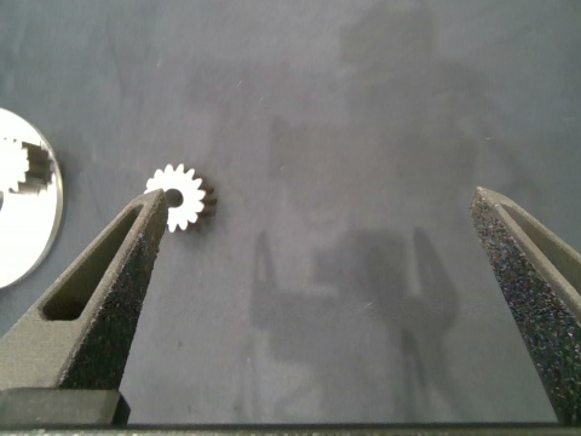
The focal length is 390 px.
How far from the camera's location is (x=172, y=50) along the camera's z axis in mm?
281

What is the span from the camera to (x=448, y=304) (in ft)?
0.81

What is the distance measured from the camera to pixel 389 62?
259 millimetres

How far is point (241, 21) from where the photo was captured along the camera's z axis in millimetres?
274

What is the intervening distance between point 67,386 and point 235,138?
0.22 m

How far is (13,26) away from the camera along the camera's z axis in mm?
301

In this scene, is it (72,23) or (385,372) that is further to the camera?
(72,23)

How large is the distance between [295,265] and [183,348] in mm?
98

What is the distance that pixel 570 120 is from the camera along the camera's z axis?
24.2 centimetres

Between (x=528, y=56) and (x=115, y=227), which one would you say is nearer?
(x=115, y=227)

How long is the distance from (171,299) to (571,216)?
0.26 metres

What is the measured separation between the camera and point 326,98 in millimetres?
264

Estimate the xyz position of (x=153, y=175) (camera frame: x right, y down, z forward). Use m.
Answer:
(-0.099, -0.031, 0.280)

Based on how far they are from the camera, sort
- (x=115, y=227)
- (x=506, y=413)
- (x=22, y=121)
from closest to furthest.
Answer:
(x=115, y=227) < (x=506, y=413) < (x=22, y=121)

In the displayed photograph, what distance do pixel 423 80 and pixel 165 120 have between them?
178 mm

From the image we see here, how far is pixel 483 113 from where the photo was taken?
0.25m

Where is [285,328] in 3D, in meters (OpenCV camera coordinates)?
(-0.004, 0.074, 0.262)

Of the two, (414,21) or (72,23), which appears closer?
(414,21)

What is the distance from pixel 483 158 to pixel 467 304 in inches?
3.63

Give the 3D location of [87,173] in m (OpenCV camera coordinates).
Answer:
(-0.150, -0.033, 0.287)

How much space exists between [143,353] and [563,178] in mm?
298

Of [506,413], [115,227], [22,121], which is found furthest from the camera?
[22,121]

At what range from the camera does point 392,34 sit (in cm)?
25.9
